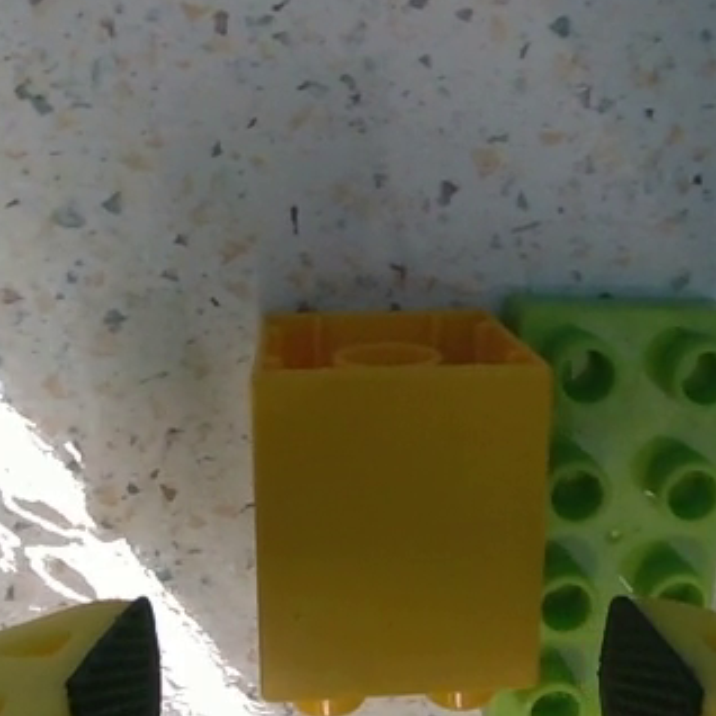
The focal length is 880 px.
Which side of the orange-yellow square brick at pixel column 399, row 509, left or right, should a spoon go if it must sit between the orange-yellow square brick at pixel column 399, row 509 and the light green oblong brick at pixel column 636, row 487 in the picture? right
To look directly at the light green oblong brick at pixel column 636, row 487, should a person facing the camera head-on turn left or right? left
